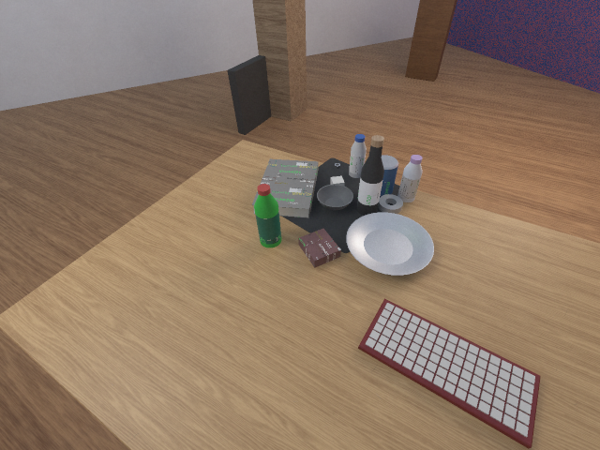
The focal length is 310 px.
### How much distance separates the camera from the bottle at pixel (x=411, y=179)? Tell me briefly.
Around 88.7 cm.

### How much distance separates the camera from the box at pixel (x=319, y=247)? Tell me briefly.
Around 78.8 cm.

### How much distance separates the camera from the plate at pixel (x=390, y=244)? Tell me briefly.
Around 82.2 cm.

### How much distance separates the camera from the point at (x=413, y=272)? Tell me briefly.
Around 73.1 cm.

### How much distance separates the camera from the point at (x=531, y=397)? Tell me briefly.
Around 54.1 cm.

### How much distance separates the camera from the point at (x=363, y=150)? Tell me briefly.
Around 97.6 cm.

